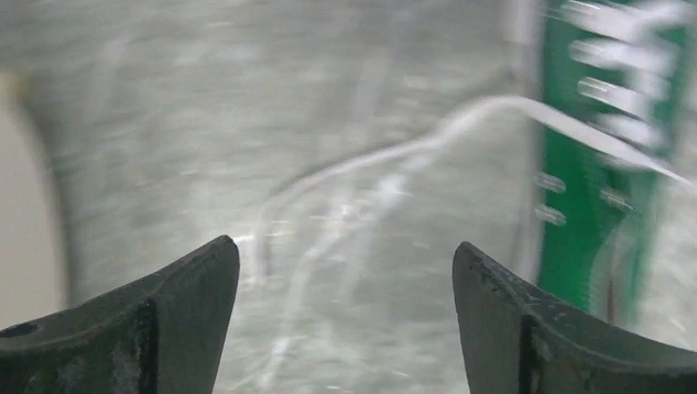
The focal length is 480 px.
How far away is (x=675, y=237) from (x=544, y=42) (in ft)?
0.540

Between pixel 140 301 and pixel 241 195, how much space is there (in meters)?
0.190

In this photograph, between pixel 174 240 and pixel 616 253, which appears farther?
pixel 174 240

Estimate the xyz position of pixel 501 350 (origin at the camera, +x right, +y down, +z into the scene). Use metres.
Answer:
(0.032, 0.032, 0.098)

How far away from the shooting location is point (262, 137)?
26.9 cm

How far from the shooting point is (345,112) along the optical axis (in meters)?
0.265

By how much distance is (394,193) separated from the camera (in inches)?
11.05

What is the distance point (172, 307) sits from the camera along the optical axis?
100 mm

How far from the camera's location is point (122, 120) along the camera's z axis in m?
0.266

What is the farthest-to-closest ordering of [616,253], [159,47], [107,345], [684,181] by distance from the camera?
[684,181]
[159,47]
[616,253]
[107,345]

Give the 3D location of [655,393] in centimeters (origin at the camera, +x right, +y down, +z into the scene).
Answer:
(3.1, 2.0, 4.7)

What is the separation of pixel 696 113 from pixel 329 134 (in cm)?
21.3

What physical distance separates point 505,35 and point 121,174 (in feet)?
0.750

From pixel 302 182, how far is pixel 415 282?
0.315 feet

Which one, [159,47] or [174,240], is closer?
[159,47]

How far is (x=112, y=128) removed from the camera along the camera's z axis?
26.7 cm

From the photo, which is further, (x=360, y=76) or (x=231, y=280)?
(x=360, y=76)

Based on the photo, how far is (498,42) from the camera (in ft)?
0.828

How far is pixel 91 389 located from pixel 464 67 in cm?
23.3

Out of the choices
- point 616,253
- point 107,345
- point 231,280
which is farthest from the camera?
point 616,253

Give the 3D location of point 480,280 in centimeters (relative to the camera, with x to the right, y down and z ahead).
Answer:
(3.2, 2.0, 11.5)

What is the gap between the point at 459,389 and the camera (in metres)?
0.328

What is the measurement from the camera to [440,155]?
0.273 metres
